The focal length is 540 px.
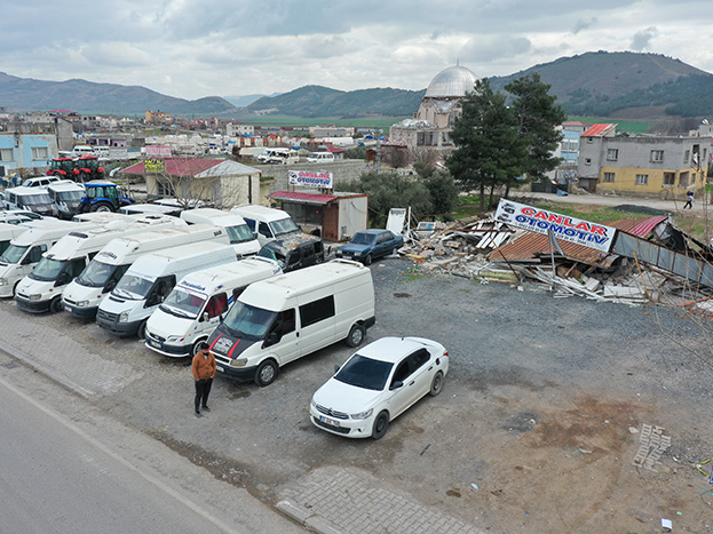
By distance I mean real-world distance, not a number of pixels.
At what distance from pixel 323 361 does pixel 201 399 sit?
340 cm

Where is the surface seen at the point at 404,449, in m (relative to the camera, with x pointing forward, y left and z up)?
(9.79, -0.87, -3.30)

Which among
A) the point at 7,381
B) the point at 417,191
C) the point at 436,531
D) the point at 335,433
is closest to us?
the point at 436,531

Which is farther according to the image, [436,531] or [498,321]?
[498,321]

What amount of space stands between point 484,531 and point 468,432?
8.96 ft

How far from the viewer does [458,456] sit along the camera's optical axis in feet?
31.4

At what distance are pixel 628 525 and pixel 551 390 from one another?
4434 mm

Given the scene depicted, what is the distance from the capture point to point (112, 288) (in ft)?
52.9

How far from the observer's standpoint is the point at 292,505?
820cm

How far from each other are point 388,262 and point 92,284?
12647 mm

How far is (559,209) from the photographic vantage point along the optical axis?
1704 inches

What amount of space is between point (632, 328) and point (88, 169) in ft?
127

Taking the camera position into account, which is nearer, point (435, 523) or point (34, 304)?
point (435, 523)

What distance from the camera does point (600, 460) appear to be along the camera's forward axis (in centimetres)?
953

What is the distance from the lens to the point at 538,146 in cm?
4465

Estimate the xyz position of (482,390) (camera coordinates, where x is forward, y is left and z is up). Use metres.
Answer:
(12.14, -2.81, -2.76)

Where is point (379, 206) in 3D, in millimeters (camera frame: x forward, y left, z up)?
(33612, -1415, 3757)

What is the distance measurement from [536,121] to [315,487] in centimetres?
4216

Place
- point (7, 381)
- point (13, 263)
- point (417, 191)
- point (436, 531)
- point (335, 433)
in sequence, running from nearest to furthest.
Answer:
point (436, 531) < point (335, 433) < point (7, 381) < point (13, 263) < point (417, 191)

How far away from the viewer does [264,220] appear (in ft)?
77.9

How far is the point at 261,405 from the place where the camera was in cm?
1144

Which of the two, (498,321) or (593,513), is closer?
(593,513)

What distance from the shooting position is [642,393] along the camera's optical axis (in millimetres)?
12138
